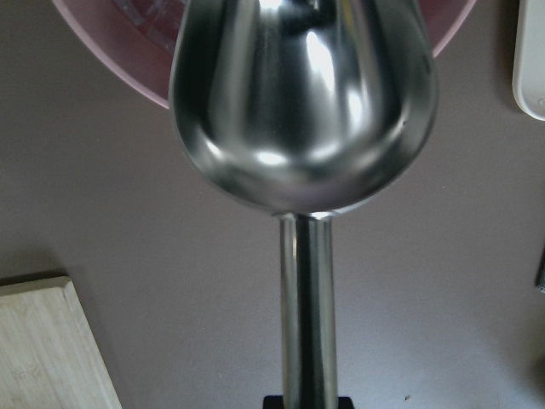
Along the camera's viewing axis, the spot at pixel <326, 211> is 104 millimetres out.
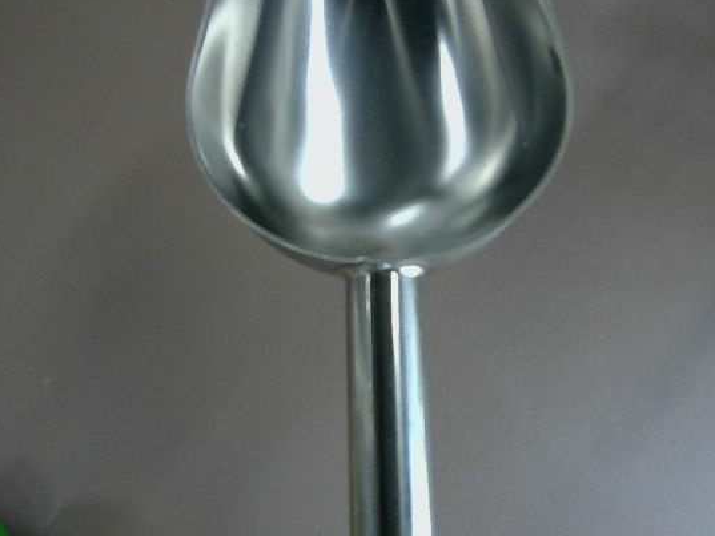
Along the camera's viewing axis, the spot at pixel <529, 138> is 150 millimetres out.
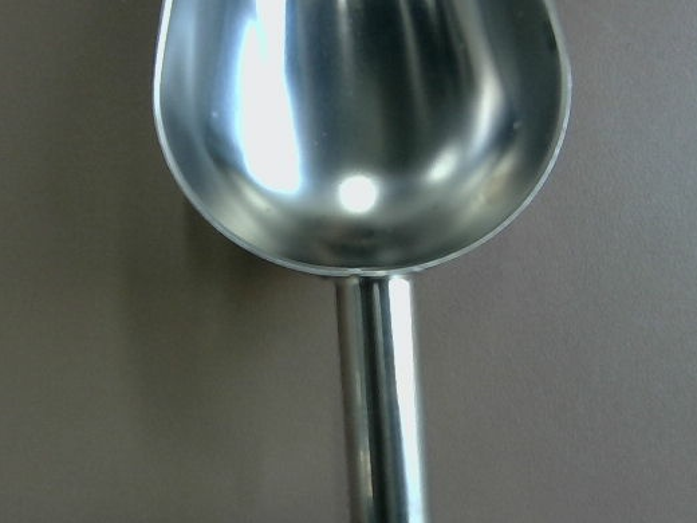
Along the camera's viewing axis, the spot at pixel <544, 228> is 186 millimetres out.
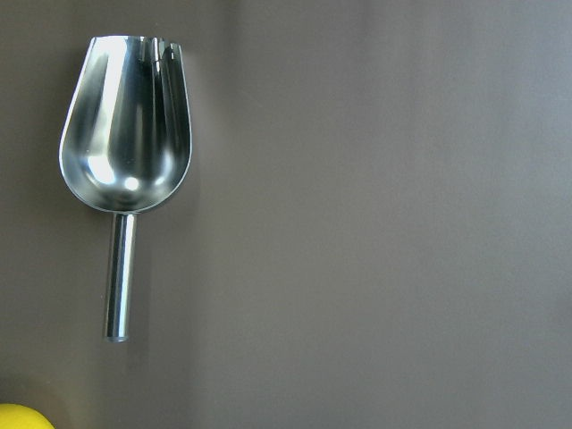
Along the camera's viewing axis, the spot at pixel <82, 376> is 360 millimetres out.
